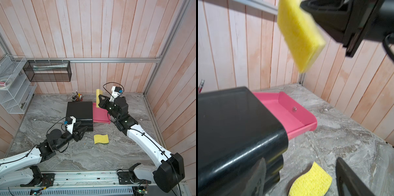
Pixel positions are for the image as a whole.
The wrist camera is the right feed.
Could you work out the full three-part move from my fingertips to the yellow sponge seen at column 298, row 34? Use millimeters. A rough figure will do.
left by 2 mm, up by 97 mm and forward by 132 mm

